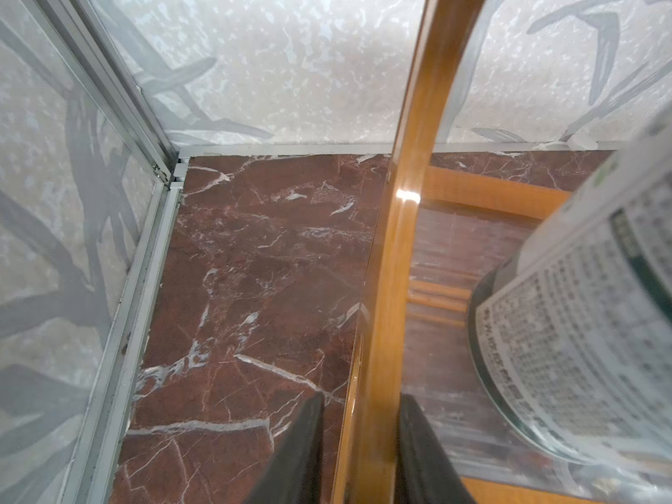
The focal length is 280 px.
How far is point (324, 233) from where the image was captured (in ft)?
1.033

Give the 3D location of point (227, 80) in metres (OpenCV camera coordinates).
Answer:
(-0.121, -0.181, 0.327)

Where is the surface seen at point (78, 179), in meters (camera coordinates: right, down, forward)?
(-0.240, -0.063, 0.284)

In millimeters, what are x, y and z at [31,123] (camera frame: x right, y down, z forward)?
(-241, -96, 244)

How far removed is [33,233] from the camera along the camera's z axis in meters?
0.243

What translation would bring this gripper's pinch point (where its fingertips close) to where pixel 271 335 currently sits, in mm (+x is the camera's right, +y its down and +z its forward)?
(-66, 21, 168)

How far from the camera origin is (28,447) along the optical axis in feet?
0.757

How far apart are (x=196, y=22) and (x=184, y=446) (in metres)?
0.349

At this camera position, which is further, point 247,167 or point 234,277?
point 247,167

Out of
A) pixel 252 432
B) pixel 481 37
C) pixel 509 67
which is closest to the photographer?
pixel 252 432

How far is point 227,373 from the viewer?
0.249 m

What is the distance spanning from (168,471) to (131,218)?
10.31 inches

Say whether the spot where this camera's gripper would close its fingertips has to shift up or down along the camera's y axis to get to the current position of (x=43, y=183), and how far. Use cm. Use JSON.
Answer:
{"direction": "up", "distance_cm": 10.3}

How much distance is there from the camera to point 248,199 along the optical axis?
0.334m

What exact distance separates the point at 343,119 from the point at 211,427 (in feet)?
1.130

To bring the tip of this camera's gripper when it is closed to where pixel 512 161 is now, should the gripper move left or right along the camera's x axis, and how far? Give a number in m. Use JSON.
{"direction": "right", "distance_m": 0.238}

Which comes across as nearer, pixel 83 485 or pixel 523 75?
pixel 83 485

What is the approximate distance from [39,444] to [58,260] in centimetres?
13.5

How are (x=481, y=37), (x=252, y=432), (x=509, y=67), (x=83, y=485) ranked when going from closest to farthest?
(x=252, y=432) → (x=83, y=485) → (x=481, y=37) → (x=509, y=67)

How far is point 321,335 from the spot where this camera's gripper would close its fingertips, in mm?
171

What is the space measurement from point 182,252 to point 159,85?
17.9 centimetres

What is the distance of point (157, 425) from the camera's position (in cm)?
23.2

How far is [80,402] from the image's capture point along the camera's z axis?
0.276 metres

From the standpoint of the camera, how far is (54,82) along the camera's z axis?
0.862 feet

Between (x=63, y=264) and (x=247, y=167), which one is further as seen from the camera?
(x=247, y=167)

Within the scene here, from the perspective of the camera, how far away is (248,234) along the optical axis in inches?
12.31

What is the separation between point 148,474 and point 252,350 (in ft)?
0.336
